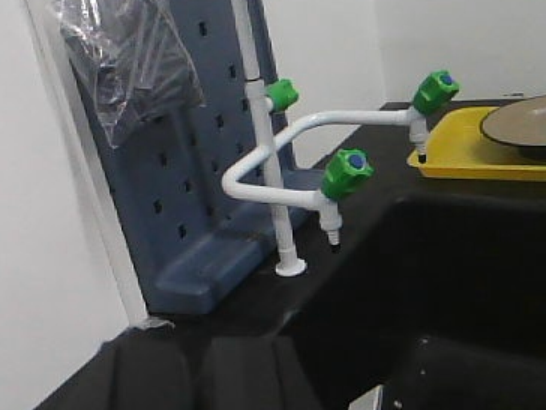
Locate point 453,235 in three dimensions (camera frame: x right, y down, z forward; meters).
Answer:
(0.268, 0.045, 1.151)

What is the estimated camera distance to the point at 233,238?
3.507 feet

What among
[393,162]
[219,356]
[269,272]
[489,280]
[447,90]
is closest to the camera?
[219,356]

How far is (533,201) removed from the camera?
1.088 meters

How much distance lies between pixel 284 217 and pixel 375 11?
68.0 centimetres

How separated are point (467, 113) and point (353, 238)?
16.87 inches

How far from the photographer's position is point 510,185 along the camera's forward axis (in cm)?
114.6

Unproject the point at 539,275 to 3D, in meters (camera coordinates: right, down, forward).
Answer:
(0.372, 0.100, 1.099)

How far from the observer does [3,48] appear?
0.801 m

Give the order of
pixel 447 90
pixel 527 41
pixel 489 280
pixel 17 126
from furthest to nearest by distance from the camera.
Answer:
pixel 527 41
pixel 489 280
pixel 447 90
pixel 17 126

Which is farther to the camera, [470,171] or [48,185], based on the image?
[470,171]

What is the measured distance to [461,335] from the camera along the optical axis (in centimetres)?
121.0

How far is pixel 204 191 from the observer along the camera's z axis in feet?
3.526

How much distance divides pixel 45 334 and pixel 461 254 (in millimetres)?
628

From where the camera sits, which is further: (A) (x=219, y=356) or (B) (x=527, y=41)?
(B) (x=527, y=41)

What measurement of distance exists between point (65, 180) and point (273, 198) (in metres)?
0.259

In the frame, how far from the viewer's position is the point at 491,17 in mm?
1423

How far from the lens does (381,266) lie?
1148 millimetres

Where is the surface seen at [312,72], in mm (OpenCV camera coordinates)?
(70, -238, 1352)

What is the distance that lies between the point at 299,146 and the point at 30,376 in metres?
0.660

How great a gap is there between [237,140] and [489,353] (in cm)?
50.8

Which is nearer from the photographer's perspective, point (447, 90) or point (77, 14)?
point (77, 14)

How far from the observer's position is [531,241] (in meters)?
1.087
